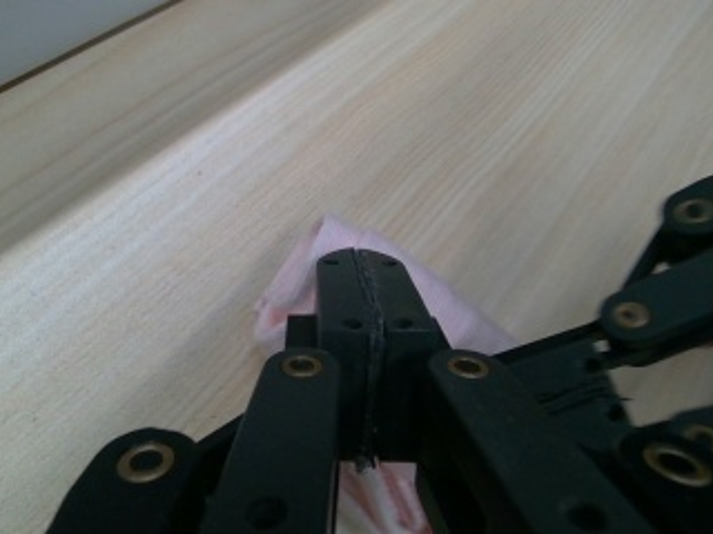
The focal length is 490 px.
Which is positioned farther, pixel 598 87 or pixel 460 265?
pixel 598 87

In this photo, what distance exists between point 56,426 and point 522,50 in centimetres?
21.7

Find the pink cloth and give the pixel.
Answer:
[286,308]

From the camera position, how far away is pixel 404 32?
192mm

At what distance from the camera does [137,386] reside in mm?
114

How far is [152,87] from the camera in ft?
0.482

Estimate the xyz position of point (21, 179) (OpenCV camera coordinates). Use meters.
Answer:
(-0.091, -0.024, 0.123)

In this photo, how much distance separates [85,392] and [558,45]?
227 millimetres

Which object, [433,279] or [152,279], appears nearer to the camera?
[152,279]

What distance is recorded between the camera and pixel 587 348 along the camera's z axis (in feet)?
0.284

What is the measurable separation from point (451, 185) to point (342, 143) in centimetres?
4.0

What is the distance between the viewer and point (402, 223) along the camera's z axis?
0.514 feet

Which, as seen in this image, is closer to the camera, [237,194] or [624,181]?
[237,194]

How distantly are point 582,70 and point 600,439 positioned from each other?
186 mm

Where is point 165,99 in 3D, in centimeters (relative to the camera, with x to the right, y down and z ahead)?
(-6.0, -5.3, 14.7)

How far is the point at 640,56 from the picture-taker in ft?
0.773

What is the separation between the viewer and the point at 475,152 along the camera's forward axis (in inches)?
7.05

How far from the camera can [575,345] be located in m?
0.087
